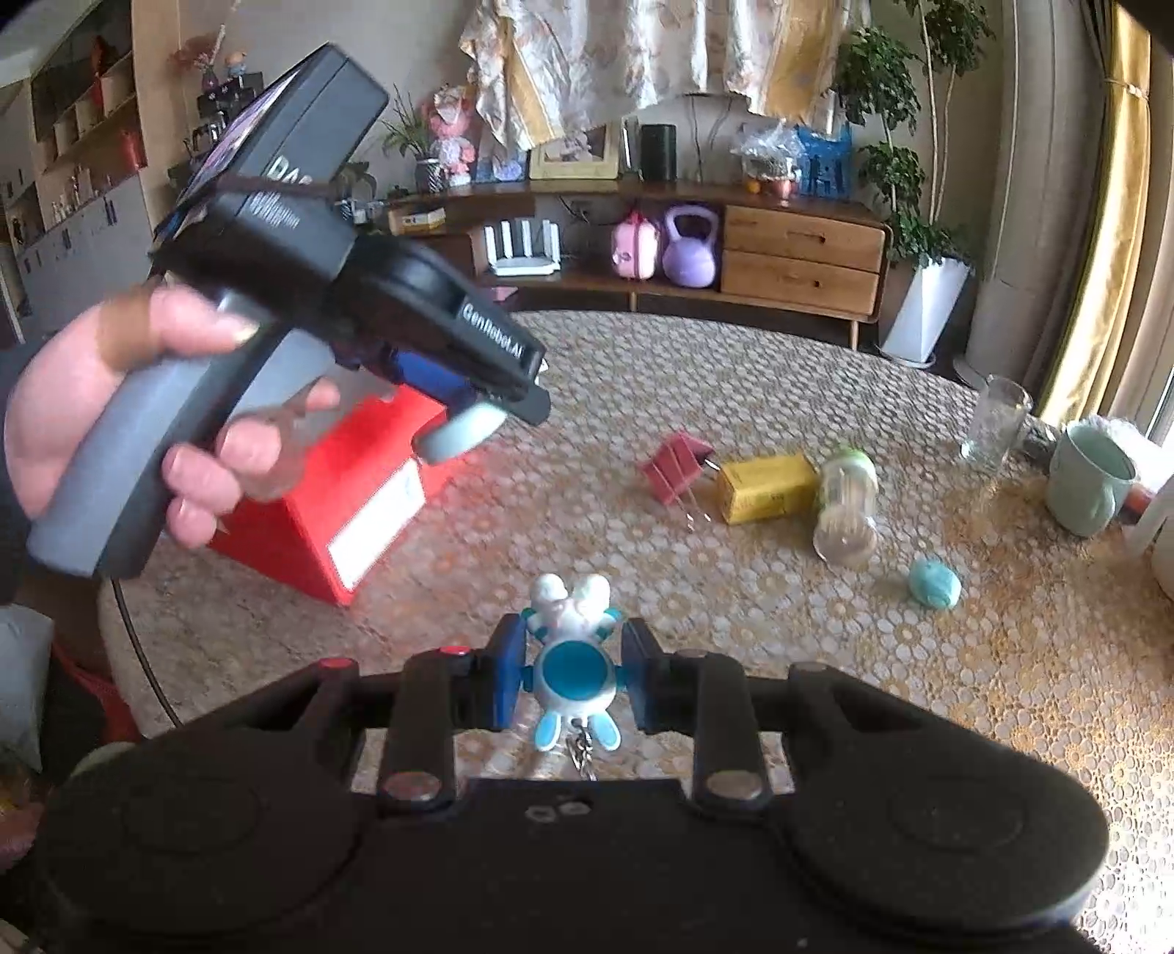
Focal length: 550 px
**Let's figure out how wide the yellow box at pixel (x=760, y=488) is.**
4.4 cm

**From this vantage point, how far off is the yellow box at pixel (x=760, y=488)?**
36.2 cm

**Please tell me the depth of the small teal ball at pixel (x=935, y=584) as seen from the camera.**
29.7 cm

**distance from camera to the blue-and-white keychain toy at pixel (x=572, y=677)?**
12.8 cm

